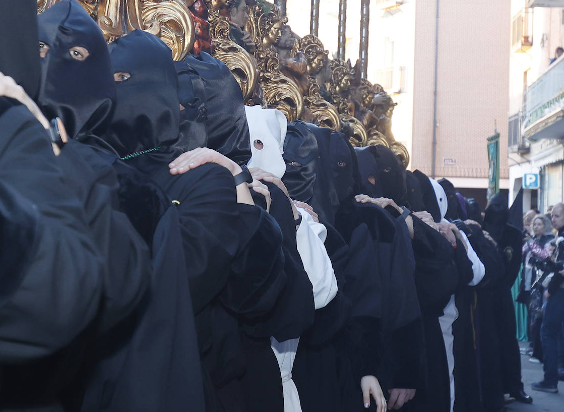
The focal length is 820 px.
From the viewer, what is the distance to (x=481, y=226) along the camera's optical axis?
826cm

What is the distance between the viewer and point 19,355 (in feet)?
3.85

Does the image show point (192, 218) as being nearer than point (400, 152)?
Yes

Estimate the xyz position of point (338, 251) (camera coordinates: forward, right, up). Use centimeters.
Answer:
(346, 24, -19)

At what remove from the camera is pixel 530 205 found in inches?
873

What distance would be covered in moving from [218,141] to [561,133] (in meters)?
16.4

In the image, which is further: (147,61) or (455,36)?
(455,36)

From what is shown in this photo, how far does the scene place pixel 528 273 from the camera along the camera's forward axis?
1094cm

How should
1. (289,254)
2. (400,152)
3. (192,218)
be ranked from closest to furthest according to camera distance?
(192,218)
(289,254)
(400,152)

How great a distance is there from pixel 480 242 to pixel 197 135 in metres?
4.88

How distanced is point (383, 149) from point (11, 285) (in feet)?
13.1

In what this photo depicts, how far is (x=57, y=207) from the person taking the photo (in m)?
1.24

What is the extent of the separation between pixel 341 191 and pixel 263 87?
5.58ft

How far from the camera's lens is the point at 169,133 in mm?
2212

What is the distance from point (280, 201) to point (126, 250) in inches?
58.1

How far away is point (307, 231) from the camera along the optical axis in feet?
10.1

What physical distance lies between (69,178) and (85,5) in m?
2.29

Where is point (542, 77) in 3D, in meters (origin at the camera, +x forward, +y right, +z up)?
(18.23, 5.79, 2.86)

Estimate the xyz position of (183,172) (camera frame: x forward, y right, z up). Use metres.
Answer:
(2.14, -0.26, 0.09)

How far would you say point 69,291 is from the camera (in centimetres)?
115

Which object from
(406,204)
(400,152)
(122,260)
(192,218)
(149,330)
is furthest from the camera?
(400,152)

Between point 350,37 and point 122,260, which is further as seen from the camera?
point 350,37

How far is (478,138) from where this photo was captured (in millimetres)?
27870
